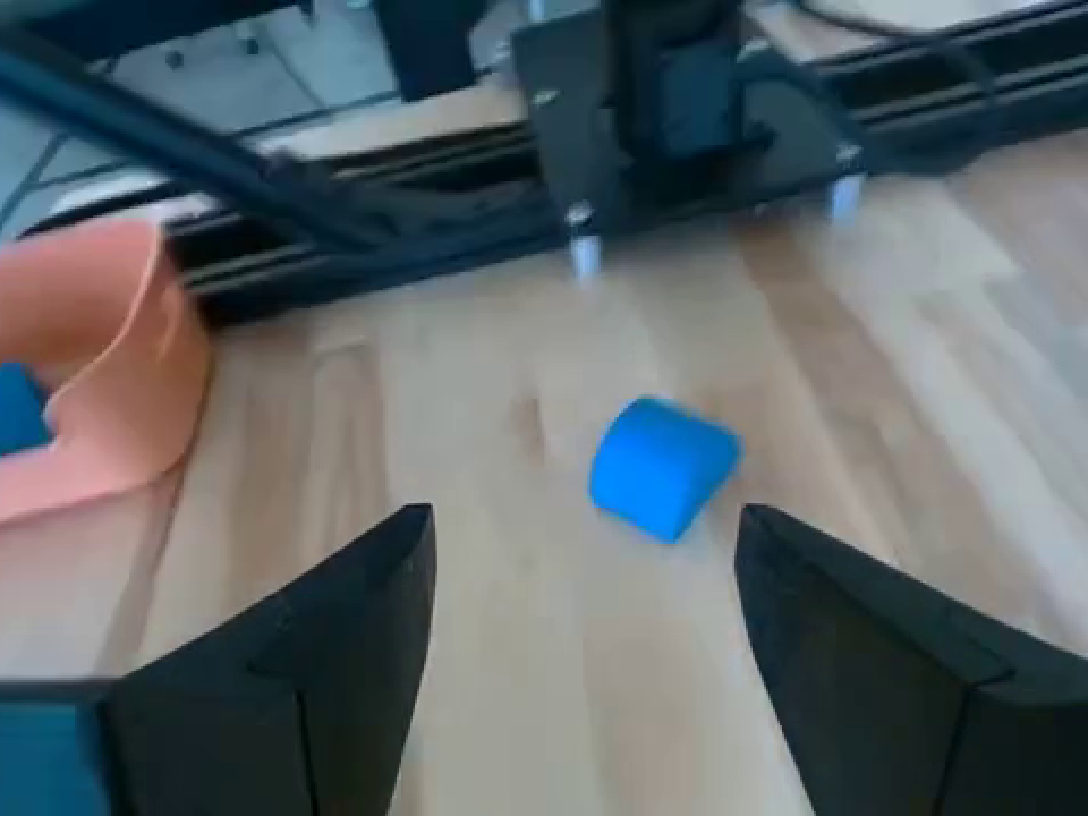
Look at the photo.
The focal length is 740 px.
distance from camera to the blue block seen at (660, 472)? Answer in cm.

Roughly 21.1 centimeters from the viewpoint.

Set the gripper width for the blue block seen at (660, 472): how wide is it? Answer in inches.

Approximately 1.4 inches.

